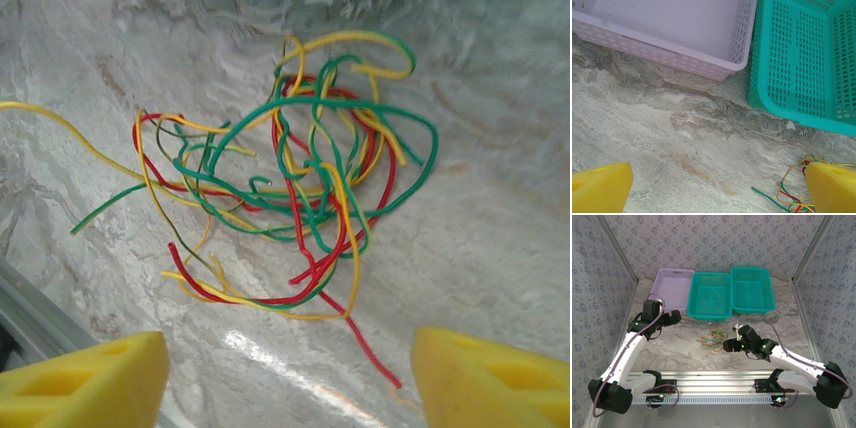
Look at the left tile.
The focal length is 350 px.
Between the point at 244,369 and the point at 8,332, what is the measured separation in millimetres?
253

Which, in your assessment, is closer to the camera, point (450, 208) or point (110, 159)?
point (450, 208)

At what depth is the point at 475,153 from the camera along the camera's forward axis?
174mm

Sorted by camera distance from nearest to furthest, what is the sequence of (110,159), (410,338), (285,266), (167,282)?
(410,338) → (285,266) → (167,282) → (110,159)

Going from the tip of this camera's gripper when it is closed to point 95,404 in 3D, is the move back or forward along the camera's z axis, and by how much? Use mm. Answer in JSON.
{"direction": "back", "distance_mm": 31}

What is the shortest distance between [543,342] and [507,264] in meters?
0.035

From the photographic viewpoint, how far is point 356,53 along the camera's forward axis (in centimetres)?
21.2

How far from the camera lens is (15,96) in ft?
1.270

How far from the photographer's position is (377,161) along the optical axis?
195 mm

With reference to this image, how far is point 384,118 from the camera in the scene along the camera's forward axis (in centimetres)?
19.4

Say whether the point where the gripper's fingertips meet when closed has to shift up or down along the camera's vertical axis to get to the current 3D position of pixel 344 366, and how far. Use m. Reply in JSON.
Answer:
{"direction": "down", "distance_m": 0.045}

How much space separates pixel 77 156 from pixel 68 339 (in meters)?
0.159

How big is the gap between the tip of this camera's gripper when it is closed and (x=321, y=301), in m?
0.104

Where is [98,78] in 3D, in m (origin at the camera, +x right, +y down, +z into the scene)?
(-0.175, -0.127, 0.323)

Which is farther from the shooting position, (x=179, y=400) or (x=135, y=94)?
(x=135, y=94)

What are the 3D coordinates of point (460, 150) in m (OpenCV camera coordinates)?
(0.089, -0.033, 0.177)

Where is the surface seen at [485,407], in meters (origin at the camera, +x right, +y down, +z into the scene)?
(0.036, 0.035, 0.062)

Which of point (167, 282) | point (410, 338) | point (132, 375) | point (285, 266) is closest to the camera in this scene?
point (132, 375)

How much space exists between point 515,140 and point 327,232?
0.104m

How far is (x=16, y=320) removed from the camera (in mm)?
313

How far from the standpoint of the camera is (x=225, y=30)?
0.264 meters

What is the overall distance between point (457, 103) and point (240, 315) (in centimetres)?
17.2

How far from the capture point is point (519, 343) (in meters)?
0.152

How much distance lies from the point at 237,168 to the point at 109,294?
0.467ft

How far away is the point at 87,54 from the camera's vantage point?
0.340m

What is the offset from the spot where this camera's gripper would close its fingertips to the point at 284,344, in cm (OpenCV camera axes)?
(-0.2, 3.9, 10.6)

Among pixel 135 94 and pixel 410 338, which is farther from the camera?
pixel 135 94
